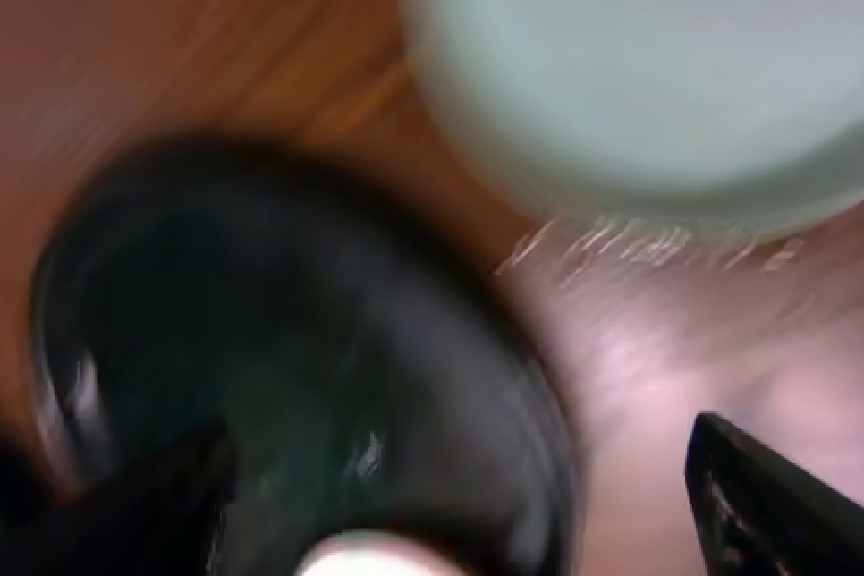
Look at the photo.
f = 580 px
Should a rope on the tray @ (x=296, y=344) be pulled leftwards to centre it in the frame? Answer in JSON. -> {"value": "no"}
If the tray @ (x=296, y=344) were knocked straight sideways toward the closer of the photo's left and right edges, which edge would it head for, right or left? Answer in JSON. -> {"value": "left"}
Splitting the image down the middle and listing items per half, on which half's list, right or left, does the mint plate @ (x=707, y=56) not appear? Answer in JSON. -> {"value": "left"}
